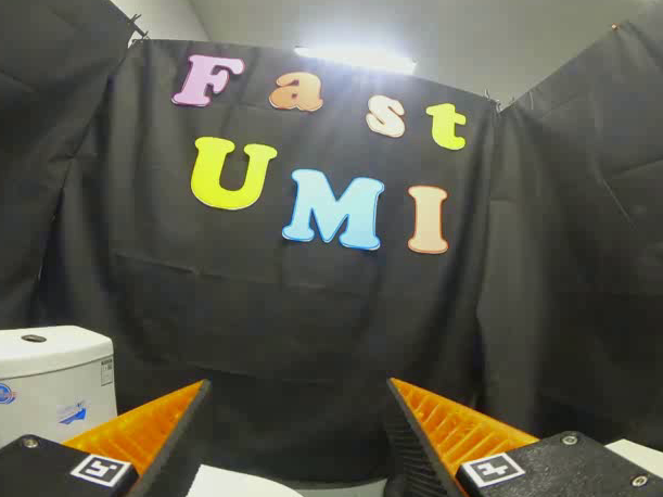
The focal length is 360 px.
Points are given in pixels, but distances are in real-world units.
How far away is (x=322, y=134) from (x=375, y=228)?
539mm

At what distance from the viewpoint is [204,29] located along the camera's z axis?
319.4 centimetres

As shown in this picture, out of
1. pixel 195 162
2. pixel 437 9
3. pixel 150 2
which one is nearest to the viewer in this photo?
pixel 195 162

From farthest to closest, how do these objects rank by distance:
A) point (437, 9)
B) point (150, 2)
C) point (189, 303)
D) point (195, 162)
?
1. point (437, 9)
2. point (150, 2)
3. point (195, 162)
4. point (189, 303)

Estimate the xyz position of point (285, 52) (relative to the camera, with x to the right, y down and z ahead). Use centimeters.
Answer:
(-22.8, -120.1, 162.5)

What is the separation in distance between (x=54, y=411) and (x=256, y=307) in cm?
84.7

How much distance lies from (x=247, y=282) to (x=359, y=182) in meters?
0.644

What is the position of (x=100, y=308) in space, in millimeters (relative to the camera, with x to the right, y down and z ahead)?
(-839, 262, 1090)

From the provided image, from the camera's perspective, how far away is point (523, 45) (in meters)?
2.512

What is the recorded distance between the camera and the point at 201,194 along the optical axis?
130.1cm

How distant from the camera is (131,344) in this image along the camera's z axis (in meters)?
1.098

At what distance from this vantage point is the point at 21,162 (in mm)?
915

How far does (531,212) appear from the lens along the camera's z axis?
1.210m

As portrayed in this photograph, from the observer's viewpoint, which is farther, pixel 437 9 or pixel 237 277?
pixel 437 9

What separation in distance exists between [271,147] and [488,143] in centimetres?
106.2

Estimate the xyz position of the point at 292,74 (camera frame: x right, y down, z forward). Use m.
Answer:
(-0.185, -1.005, 1.588)

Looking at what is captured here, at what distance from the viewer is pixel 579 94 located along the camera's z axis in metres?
1.017

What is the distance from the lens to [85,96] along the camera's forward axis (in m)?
1.198

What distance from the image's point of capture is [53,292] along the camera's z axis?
41.39 inches

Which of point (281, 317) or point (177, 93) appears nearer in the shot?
point (281, 317)

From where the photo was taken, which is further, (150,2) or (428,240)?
(150,2)

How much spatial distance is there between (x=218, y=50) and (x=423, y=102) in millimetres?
1141

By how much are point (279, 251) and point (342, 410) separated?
72.4 cm
